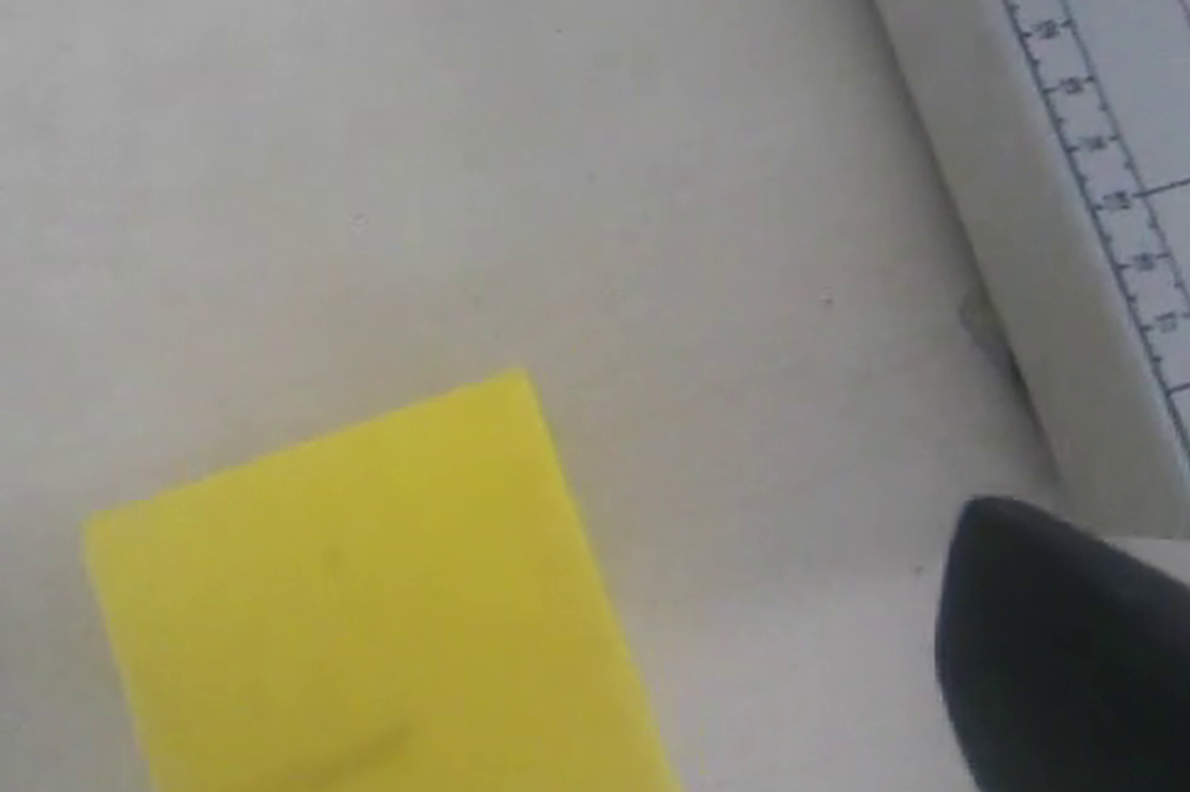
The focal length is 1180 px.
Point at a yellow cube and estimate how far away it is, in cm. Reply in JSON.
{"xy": [383, 690], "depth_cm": 14.6}
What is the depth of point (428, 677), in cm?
14.7
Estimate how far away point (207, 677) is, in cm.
14.5
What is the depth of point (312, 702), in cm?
14.5
